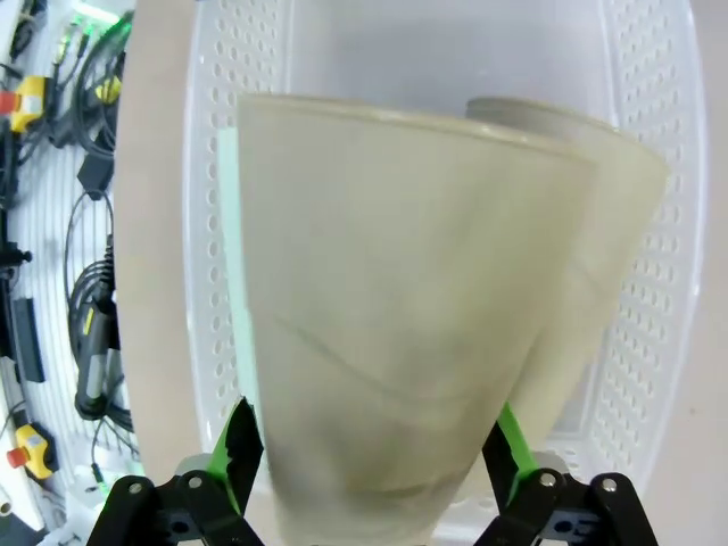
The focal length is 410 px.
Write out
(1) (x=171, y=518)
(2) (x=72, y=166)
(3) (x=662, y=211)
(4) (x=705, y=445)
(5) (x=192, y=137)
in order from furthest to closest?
(2) (x=72, y=166) > (4) (x=705, y=445) > (5) (x=192, y=137) > (3) (x=662, y=211) > (1) (x=171, y=518)

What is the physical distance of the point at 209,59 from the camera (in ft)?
0.524

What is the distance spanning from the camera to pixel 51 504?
64.7 cm

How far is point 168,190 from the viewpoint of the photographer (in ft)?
0.873

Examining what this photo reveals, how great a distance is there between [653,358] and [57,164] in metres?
0.734

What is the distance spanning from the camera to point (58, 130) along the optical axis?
1.447 ft

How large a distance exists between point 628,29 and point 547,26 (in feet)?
0.164

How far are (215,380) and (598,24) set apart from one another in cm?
29.1

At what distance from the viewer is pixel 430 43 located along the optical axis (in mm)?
209

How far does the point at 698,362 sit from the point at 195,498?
0.259 m

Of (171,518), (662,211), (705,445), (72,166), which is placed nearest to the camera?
(171,518)

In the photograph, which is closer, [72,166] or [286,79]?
[286,79]

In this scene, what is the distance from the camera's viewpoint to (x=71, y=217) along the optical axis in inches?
19.14

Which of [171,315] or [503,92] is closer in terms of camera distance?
[503,92]

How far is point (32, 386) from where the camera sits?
577mm

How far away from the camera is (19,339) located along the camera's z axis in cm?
55.7

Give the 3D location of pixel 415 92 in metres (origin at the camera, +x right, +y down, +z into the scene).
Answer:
(0.028, -0.111, 0.215)

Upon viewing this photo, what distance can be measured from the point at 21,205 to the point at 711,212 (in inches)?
35.11

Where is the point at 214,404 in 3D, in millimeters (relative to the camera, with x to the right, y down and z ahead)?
(-75, 57, 188)

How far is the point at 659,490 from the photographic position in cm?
19.6

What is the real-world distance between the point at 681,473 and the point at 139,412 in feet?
1.343

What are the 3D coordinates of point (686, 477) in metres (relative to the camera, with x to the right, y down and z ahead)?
(0.210, 0.123, 0.190)

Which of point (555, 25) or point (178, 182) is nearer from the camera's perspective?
point (555, 25)
